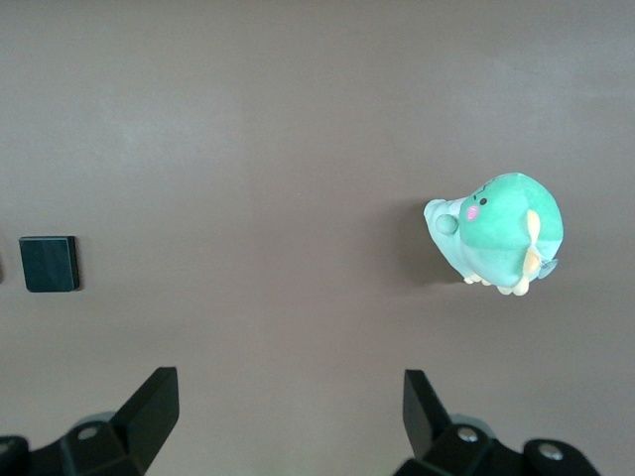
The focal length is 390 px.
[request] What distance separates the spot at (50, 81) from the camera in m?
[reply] 0.538 metres
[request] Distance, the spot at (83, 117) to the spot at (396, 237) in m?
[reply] 0.485 metres
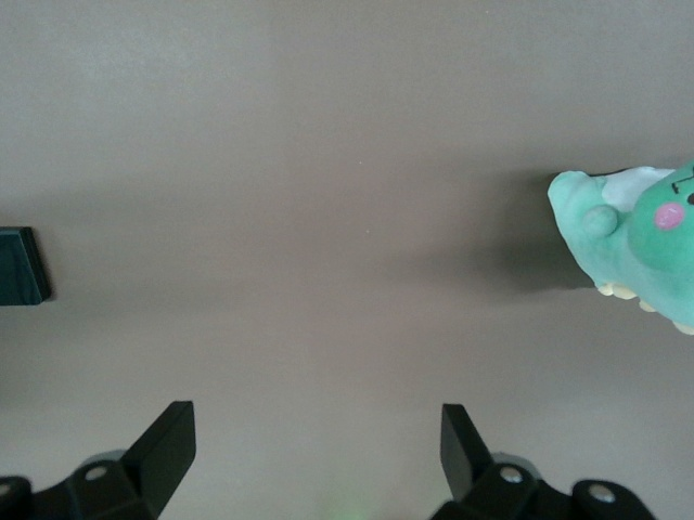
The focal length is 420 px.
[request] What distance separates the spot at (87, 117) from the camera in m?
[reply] 0.388 metres
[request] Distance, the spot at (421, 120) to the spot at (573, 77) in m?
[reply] 0.140 metres
